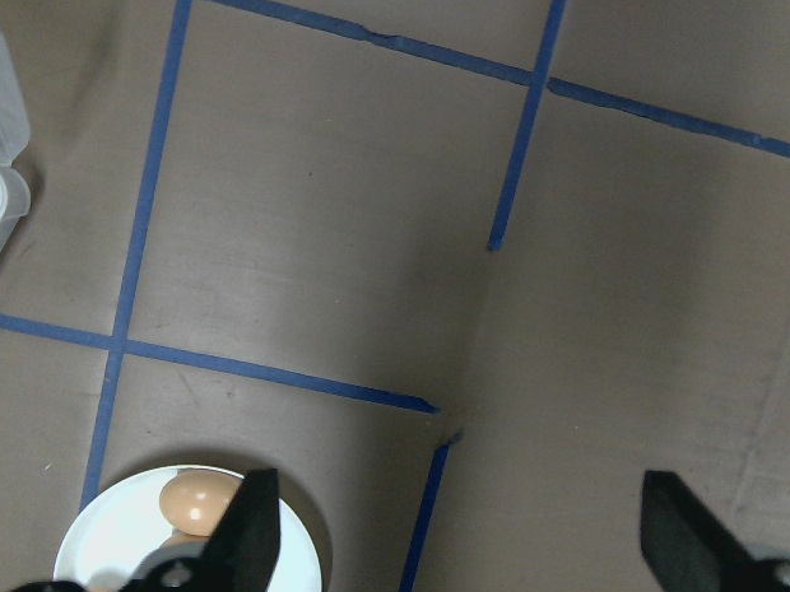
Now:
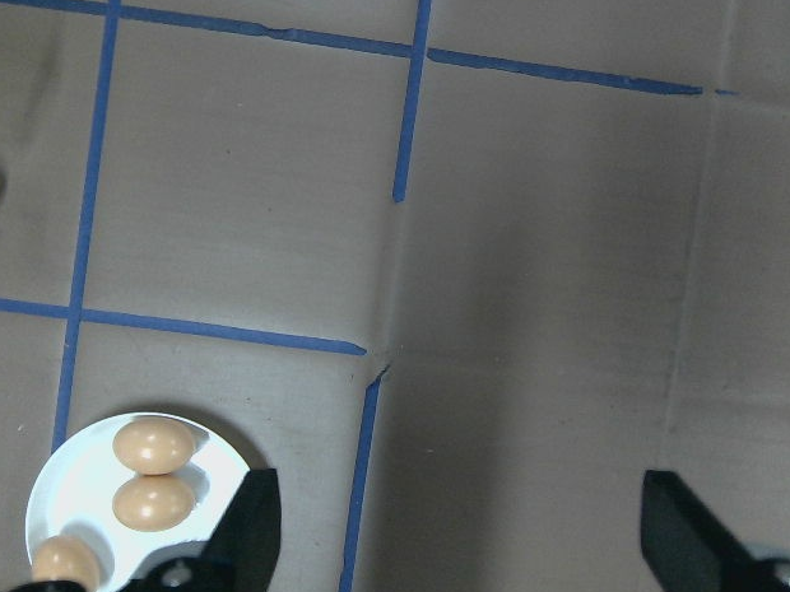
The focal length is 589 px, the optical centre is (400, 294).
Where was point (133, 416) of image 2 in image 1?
[183, 469]
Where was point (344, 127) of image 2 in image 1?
[444, 161]
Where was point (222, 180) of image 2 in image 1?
[300, 206]
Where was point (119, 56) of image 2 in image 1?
[188, 46]
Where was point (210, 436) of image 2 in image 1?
hidden
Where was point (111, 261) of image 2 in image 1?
[164, 288]
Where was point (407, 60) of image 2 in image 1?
[524, 88]
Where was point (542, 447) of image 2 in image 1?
[611, 518]
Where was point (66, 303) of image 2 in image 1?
[109, 332]
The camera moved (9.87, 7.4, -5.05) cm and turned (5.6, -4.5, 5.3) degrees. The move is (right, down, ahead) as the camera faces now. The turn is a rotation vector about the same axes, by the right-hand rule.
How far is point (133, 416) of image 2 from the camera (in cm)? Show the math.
Match in image 1: (183, 469)
Lens distortion: small
With the camera's turn undone = (183, 469) rotated by (-5.6, 4.5, -5.3) degrees = (247, 546)
Disparity in y = 546 - 416 = 130 px
Pixels from centre = 546 - 294 = 252 px
Depth = (focal length * move down - pixels from centre * move ahead) / disparity = (589 * 7.4 - 252 * (-5.05)) / 130 = (4358.6 - (-1272.6)) / 130 = 5631.2 / 130 = 43.3 cm
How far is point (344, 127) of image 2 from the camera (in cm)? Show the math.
Match in image 1: (444, 161)
Lens distortion: small
With the camera's turn undone = (444, 161) rotated by (-5.6, 4.5, -5.3) degrees = (480, 214)
Disparity in x = 480 - 344 = 136 px
Pixels from centre = 480 - 400 = 80 px
Depth = (focal length * move right - pixels from centre * move ahead) / disparity = (589 * 9.87 - 80 * (-5.05)) / 136 = (5813.43 - (-404)) / 136 = 6217.43 / 136 = 45.7 cm
